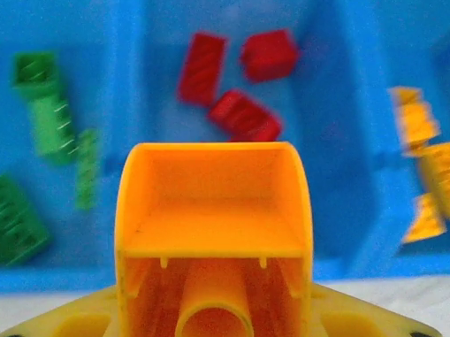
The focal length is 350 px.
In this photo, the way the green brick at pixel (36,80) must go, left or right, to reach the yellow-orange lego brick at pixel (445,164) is right.
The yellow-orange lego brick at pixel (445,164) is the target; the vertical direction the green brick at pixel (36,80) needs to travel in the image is down.
